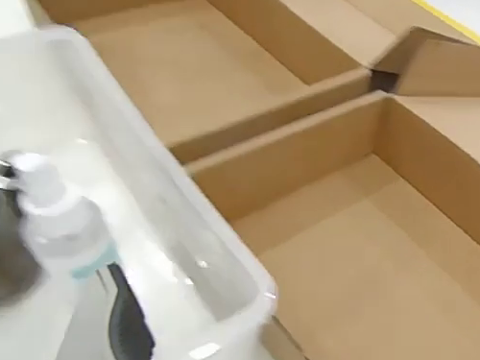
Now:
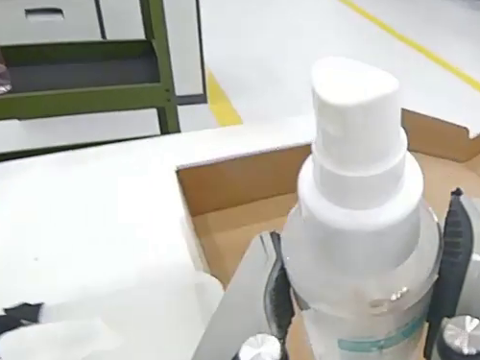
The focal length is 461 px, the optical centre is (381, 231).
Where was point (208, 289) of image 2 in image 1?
[73, 44]
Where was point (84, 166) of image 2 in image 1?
out of view
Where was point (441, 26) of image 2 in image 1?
out of view
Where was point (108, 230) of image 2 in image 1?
out of view
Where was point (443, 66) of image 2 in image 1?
out of view
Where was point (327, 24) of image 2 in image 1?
out of view
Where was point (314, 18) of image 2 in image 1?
out of view
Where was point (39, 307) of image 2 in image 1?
out of view
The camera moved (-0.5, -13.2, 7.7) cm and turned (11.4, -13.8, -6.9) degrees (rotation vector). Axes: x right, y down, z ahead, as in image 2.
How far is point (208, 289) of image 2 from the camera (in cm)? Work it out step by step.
In image 1: (73, 44)
Lens distortion: too large to triangulate
Estimated depth ≈ 33.5 cm
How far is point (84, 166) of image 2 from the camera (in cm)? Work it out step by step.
In image 1: out of view, so can't triangulate
Estimated depth ≈ 57.7 cm
